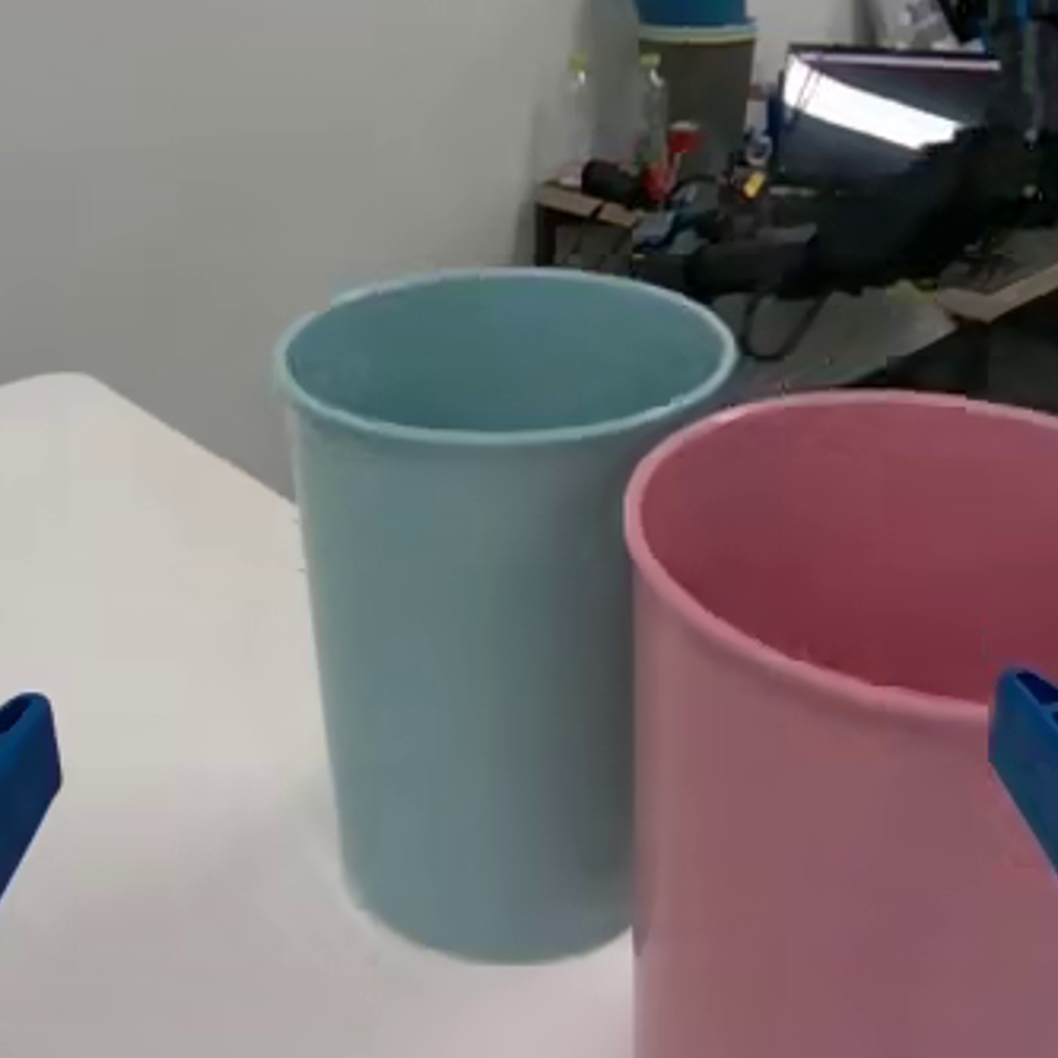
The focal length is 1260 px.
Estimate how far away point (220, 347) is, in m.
1.697
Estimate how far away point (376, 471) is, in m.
0.393
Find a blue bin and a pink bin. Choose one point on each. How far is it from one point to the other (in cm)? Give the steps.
Blue bin: at (500, 611), depth ≈ 40.5 cm
Pink bin: at (929, 865), depth ≈ 27.1 cm
Offset across the image ≈ 10.0 cm
Depth offset = 40.5 − 27.1 = 13.4 cm
Straight-line distance = √(offset across the image² + depth offset²) = √(10.0² + 13.4²) = 16.7 cm
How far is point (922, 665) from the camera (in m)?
0.413
